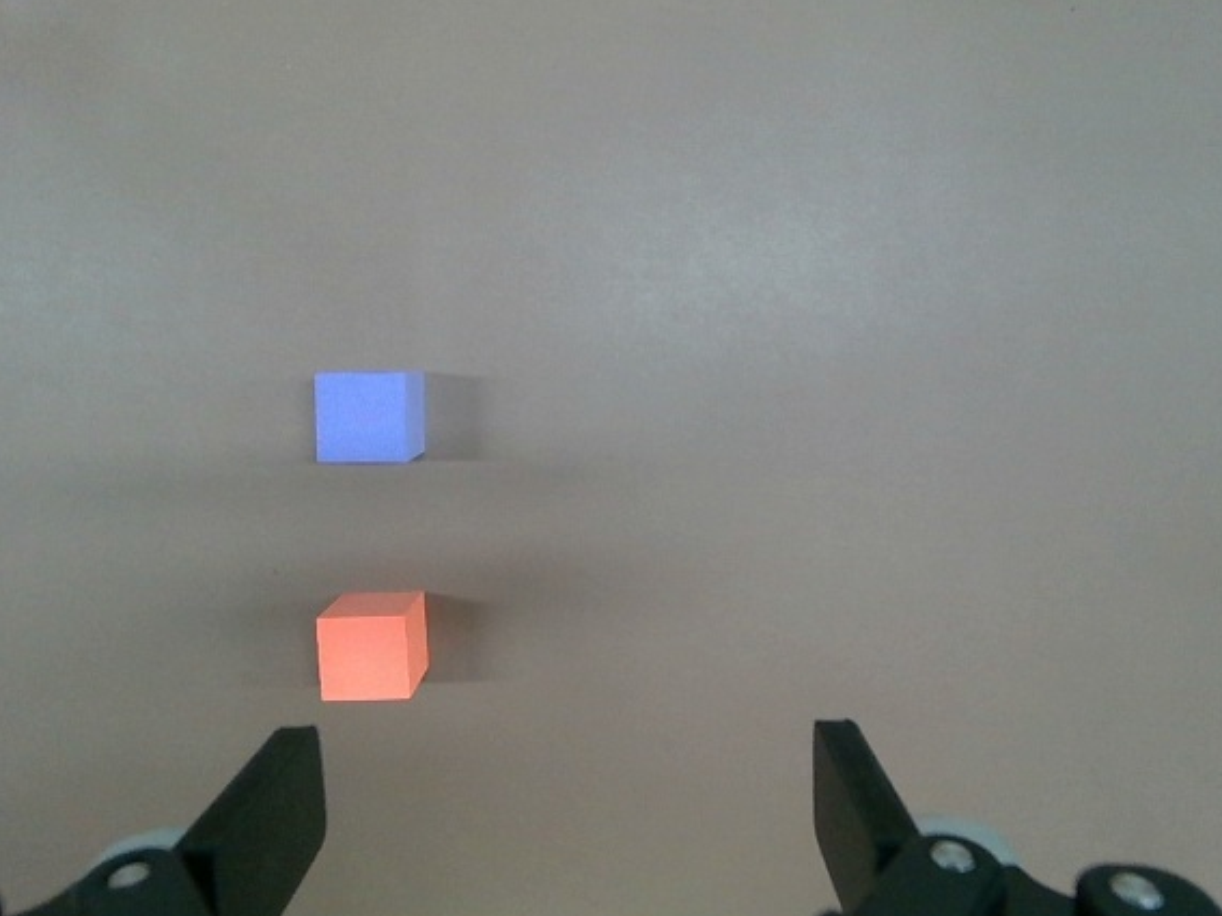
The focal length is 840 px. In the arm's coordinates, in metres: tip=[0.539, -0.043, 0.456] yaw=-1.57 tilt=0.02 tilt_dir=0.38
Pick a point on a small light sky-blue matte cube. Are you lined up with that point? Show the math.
Small light sky-blue matte cube: pixel (371, 414)
Going straight down, the gripper lands at: (608, 457)
Gap right in the image ≈ -0.155 m
Gap up in the image ≈ 0.038 m
Image right, in the arm's axes = (cos(yaw), sin(yaw)) = (cos(-1.57), sin(-1.57)) = (0.001, -1.000)
Image up, in the arm's axes = (-sin(yaw), cos(yaw)) = (1.000, 0.001)
Move = gap right * image right + gap up * image up = -0.155 * (0.001, -1.000) + 0.038 * (1.000, 0.001) = (0.038, 0.155) m
New position = tip + move = (0.539, -0.043) + (0.038, 0.155) = (0.577, 0.112) m
Distance to move = sqrt(0.038^2 + 0.155^2) = 0.160 m
Lined up (within 0.02 m)? 0.160 >= 0.02, so no
